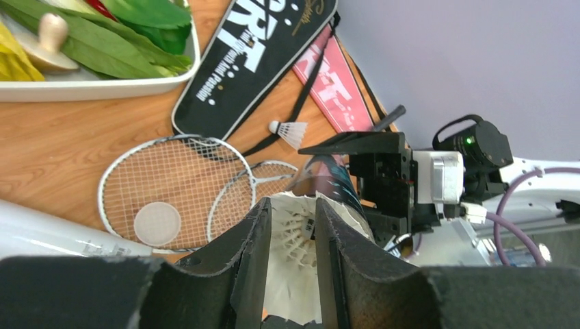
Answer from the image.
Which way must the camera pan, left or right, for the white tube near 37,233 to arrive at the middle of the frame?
left
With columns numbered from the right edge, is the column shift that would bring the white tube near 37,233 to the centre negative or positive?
negative
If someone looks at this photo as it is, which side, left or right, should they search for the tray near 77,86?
left
